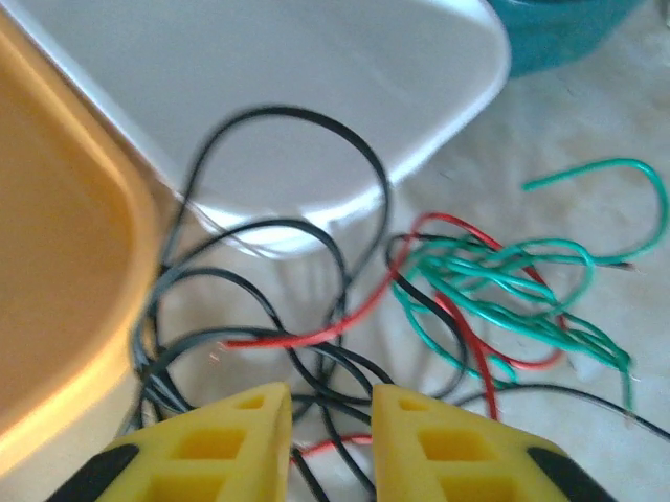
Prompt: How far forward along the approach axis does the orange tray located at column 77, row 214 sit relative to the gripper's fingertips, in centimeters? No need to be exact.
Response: The orange tray located at column 77, row 214 is 10 centimeters ahead.

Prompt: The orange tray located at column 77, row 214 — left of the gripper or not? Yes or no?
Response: yes

